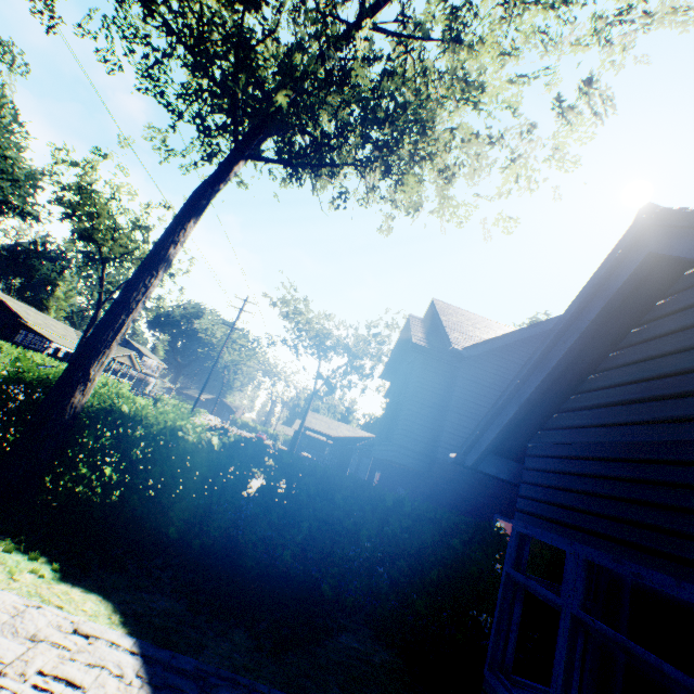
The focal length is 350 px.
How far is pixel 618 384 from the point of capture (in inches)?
133

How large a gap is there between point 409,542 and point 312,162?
13.4 metres

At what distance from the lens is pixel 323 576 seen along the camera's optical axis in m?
6.53

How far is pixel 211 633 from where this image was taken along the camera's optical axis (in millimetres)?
4402

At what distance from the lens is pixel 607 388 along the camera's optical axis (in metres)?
3.49

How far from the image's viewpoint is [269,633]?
486cm

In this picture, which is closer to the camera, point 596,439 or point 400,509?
point 596,439

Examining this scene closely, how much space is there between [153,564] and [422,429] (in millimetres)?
7978

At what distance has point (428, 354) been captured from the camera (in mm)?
11273

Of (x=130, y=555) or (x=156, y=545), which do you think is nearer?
(x=130, y=555)

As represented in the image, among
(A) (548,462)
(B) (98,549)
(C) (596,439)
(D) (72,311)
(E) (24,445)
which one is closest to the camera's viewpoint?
(C) (596,439)

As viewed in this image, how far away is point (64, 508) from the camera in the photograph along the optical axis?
253 inches

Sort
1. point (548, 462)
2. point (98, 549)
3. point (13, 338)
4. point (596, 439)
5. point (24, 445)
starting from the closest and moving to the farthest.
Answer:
1. point (596, 439)
2. point (548, 462)
3. point (98, 549)
4. point (24, 445)
5. point (13, 338)

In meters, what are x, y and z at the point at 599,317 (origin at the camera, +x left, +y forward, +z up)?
(-2.37, 3.26, 0.28)

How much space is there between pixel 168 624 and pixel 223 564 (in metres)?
2.19

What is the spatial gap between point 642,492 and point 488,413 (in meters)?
1.78

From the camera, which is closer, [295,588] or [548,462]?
[548,462]

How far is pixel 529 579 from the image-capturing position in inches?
144

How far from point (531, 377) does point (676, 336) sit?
128cm

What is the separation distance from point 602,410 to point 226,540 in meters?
6.87

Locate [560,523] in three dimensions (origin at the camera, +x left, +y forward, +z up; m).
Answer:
(-2.13, 3.47, -1.76)

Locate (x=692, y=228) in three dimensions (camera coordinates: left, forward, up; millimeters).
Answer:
(-2521, 2533, 867)

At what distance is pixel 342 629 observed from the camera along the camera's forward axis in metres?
5.63
